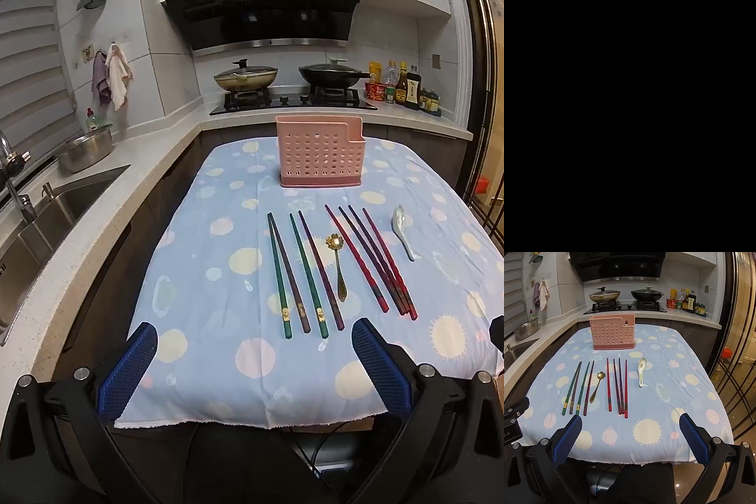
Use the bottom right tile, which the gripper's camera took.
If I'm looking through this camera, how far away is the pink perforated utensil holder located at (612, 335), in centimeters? The depth is 47.2 cm.
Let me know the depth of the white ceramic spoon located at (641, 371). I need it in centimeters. Maybe 39.7 cm.
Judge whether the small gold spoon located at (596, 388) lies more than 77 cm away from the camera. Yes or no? no
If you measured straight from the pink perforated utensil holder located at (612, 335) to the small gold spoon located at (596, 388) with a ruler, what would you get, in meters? Best guess: 0.244 m.
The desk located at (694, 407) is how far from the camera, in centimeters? 28.9 cm.
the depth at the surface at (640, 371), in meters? Maybe 0.397 m.
